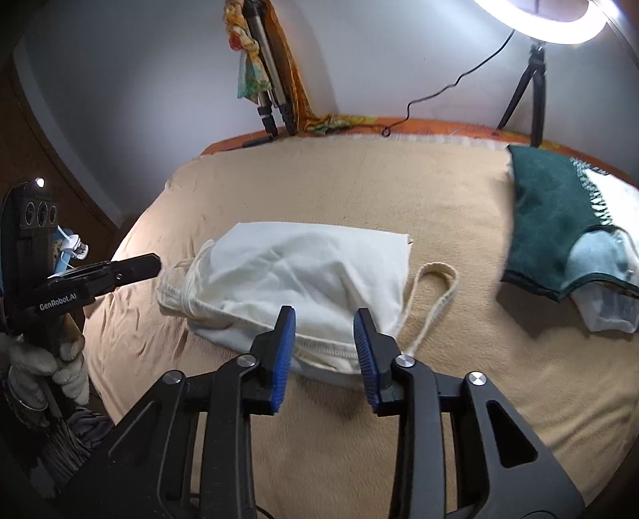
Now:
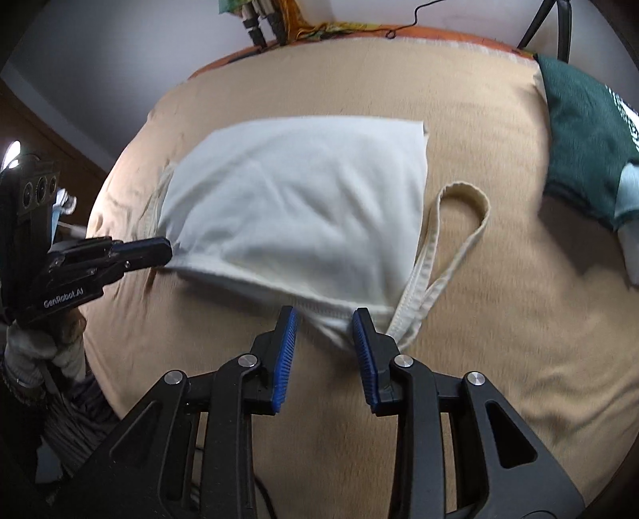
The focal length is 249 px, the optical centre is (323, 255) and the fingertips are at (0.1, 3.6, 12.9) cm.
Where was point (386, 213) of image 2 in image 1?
[376, 303]
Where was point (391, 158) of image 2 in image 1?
[381, 262]
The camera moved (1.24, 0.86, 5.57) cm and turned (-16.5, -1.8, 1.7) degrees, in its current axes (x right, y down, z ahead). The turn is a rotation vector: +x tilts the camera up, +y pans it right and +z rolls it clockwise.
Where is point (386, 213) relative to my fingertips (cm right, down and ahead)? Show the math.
In image 1: (376, 303)
Lens distortion: too large to triangulate
Estimated depth ≈ 13.0 cm
Right of the camera ≈ 3.4 cm
Down from the camera ≈ -2.3 cm
Offset = (right, down, depth) - fingertips = (3.4, -2.3, 13.0) - (0.1, 3.6, 12.9) = (3.3, -5.9, 0.1) cm
Would closing now pinch that exact spot? no
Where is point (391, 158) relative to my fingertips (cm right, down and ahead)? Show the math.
In image 1: (381, 262)
Lens distortion: too large to triangulate
Estimated depth ≈ 14.1 cm
Right of the camera ≈ 4.2 cm
Down from the camera ≈ -6.0 cm
Offset = (right, down, depth) - fingertips = (4.2, -6.0, 14.1) - (0.1, 3.6, 12.9) = (4.1, -9.6, 1.2) cm
Would closing now pinch that exact spot? no
